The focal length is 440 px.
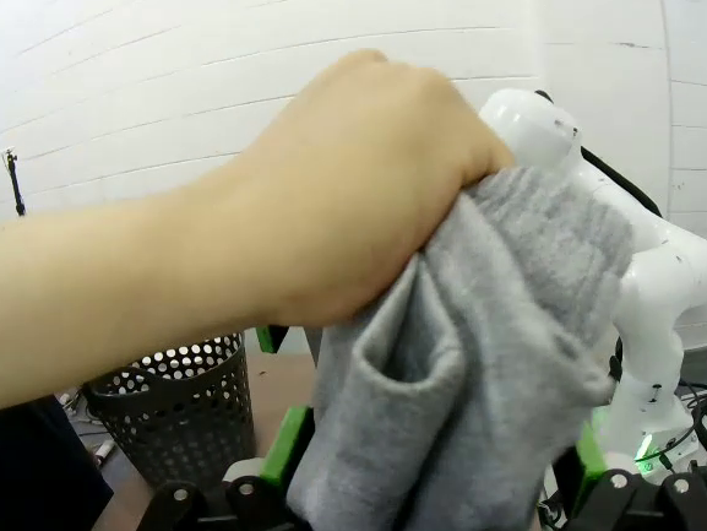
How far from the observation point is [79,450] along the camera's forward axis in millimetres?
533

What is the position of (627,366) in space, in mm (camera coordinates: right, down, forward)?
(426, 155, 585)

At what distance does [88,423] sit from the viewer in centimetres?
200.5

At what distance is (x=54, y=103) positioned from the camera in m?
1.794

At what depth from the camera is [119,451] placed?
1789mm

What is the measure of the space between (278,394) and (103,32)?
1.919 meters

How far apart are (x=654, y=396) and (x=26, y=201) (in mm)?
2790

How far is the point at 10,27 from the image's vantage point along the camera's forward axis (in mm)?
1636

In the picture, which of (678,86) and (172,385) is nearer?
(172,385)

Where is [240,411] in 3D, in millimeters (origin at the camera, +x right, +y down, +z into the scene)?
(-150, 193, 554)

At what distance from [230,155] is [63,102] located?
0.999 metres

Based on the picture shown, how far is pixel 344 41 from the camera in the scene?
1648 mm

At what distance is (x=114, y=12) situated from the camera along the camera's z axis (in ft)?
5.320

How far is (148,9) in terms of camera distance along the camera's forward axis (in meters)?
1.616

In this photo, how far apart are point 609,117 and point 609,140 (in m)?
0.100

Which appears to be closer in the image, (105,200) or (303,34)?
(303,34)

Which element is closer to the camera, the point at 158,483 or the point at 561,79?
the point at 158,483

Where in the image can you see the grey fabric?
(480, 375)
